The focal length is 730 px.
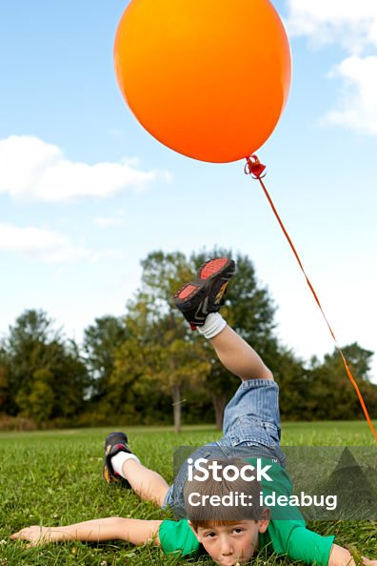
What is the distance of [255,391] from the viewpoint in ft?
15.0

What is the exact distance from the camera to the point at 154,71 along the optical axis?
391cm

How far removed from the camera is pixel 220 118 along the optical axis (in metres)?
3.96

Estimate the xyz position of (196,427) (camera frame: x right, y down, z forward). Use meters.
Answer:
(0.42, 7.47, 37.39)

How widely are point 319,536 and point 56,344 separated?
4294 centimetres

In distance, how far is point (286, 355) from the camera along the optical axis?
35.7 meters

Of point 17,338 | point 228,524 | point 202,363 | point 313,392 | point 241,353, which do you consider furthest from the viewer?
point 17,338

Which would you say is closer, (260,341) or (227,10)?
(227,10)

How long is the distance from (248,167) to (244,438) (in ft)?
5.31

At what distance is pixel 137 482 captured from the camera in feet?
16.0

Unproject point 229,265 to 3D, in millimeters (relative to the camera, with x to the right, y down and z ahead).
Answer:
(240, -100, 4192)

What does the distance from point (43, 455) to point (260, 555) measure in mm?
3487

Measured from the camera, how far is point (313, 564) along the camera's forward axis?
354 centimetres

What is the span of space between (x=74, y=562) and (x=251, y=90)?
2.60 meters

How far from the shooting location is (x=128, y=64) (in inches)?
159

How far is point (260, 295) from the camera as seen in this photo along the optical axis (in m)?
33.0

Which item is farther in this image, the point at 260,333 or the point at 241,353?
the point at 260,333

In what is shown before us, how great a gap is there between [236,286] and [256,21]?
95.1 ft

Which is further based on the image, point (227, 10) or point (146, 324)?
point (146, 324)

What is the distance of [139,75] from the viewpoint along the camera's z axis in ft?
13.1

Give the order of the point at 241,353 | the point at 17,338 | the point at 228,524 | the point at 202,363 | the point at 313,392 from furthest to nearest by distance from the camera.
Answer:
the point at 17,338
the point at 313,392
the point at 202,363
the point at 241,353
the point at 228,524

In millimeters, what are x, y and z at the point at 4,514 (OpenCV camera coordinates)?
(-1112, 1398, 4424)

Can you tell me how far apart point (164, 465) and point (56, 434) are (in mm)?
26222
